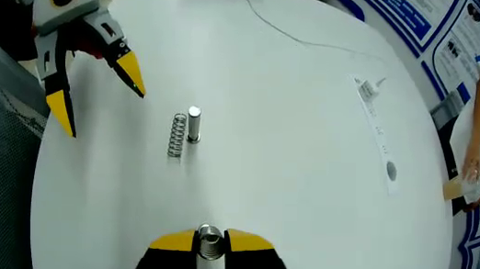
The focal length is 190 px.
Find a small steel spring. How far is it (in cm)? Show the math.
Location: (178, 123)
Edge pixels: (174, 156), (181, 114)
Size in the image = √((181 − 174)² + (156 − 114)²) = 43 px
Real size ≈ 5.2 cm
Depth = focal length × real size ÷ size in the image = 190 × 5.2 ÷ 43 = 23.0 cm
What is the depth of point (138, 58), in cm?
28.3
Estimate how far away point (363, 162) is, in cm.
24.7
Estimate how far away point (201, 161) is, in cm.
22.1
